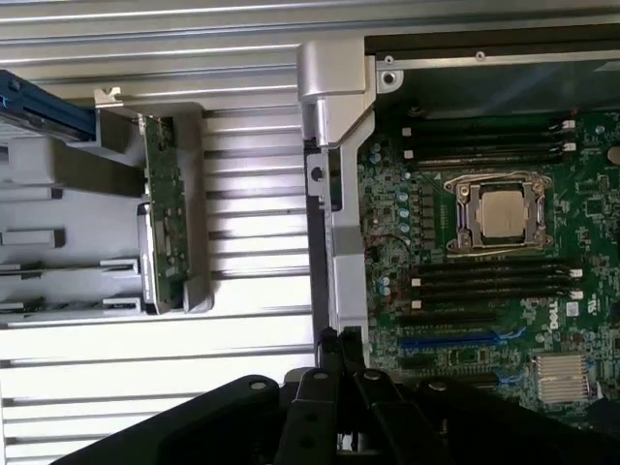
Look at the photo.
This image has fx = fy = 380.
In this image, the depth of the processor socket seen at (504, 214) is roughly 351 mm.
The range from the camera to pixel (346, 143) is 224 mm.
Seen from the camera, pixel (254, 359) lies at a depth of 381 mm.
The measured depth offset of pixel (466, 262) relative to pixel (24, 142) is 128 mm.
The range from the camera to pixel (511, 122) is 353 mm.
